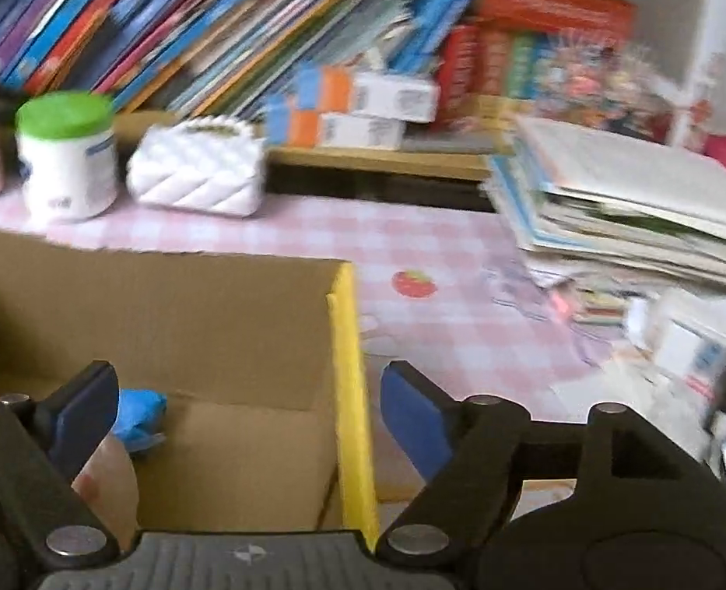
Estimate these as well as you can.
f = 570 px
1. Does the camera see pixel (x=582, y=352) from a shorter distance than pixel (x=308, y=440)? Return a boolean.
False
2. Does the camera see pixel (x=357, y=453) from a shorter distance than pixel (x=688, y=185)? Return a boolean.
True
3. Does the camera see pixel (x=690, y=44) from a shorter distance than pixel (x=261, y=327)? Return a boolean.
False
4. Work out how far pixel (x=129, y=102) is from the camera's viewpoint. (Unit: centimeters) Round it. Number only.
59
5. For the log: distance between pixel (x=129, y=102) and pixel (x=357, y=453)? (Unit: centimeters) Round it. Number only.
54
